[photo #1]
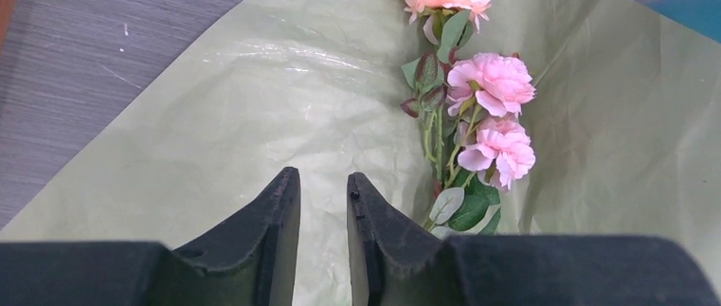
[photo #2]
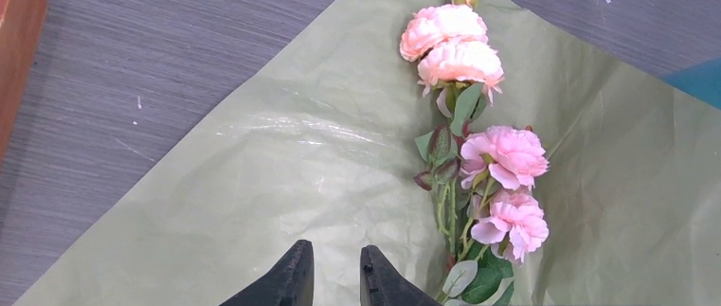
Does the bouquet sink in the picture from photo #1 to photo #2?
yes

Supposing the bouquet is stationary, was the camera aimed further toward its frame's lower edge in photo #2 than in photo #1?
no

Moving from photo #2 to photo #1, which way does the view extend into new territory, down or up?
down

